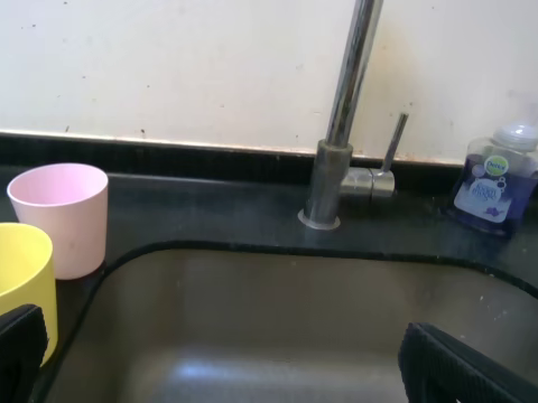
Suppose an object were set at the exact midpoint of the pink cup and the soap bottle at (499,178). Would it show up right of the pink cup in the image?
yes
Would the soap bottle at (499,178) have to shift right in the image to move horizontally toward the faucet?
no
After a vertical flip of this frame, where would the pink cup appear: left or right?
left
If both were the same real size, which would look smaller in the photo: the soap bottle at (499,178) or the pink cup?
the soap bottle
